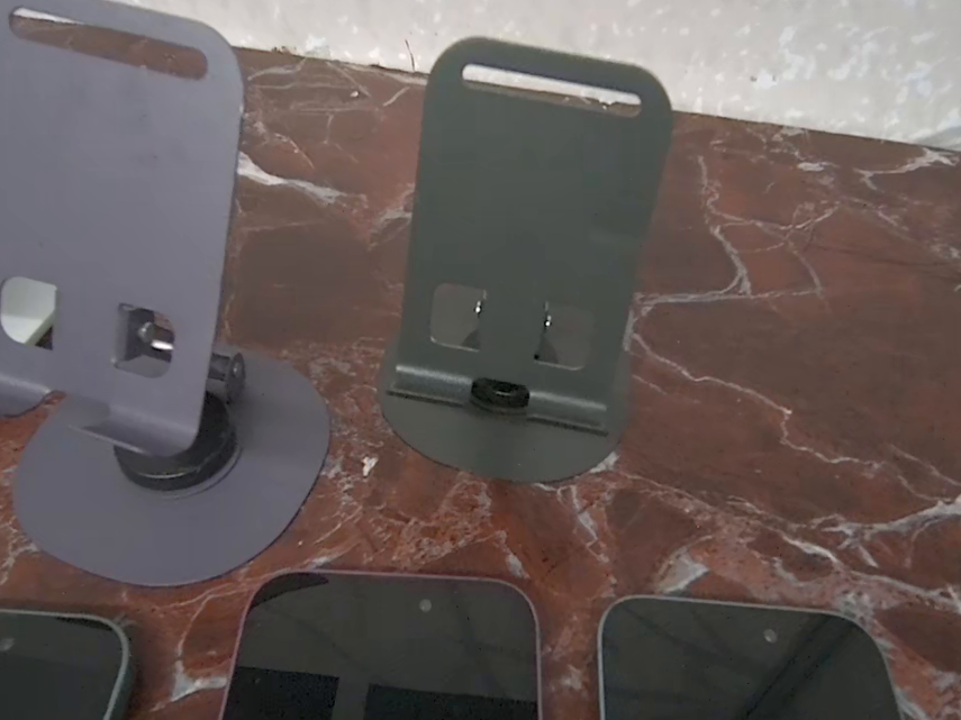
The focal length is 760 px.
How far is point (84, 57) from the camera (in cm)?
15.2
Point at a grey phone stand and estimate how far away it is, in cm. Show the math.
Position in the image: (537, 176)
Opposite edges: (489, 477), (560, 53)
Apparent size = sqrt((560 - 489)^2 + (477 - 53)^2) = 430 px
Actual size: about 11.1 cm
Distance from the camera = focal length * actual size / apparent size = 760 * 11.1 / 430 = 19.6 cm
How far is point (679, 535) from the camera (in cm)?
21.9
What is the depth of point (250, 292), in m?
0.271
